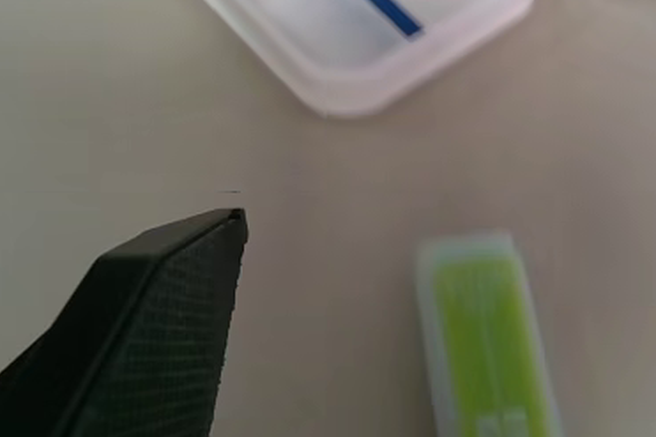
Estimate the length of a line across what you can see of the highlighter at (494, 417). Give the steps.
Actual size ≈ 2.7 cm
Endpoints: (437, 426), (556, 409)
Size in pixels = sqrt((556 - 437)^2 + (426 - 409)^2) = 120 px
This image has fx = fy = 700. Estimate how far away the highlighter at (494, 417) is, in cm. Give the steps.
Distance from the camera = focal length * actual size / size in pixels = 700 * 2.7 / 120 = 15.8 cm
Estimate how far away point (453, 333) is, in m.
0.165
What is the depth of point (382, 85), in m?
0.201
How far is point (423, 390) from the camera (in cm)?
15.9
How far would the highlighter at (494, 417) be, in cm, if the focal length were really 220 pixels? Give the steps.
Distance from the camera = focal length * actual size / size in pixels = 220 * 2.7 / 120 = 5.0 cm
